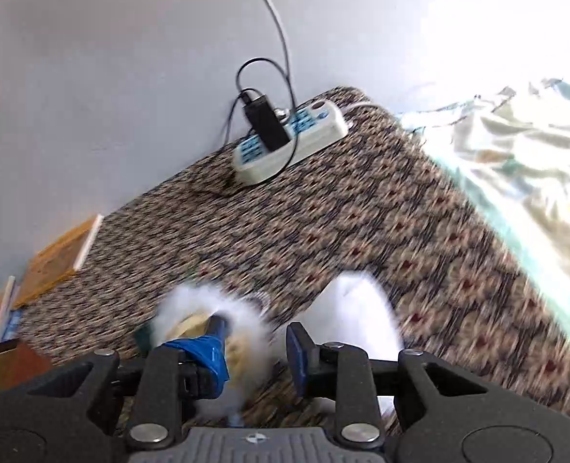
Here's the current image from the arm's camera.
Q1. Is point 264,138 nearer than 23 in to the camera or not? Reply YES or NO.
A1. YES.

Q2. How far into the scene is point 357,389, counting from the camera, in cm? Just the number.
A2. 7.1

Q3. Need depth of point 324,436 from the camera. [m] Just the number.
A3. 0.057

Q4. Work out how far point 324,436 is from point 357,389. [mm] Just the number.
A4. 16

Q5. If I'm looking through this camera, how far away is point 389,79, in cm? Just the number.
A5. 62.9

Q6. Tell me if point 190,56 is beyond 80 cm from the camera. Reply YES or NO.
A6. NO.

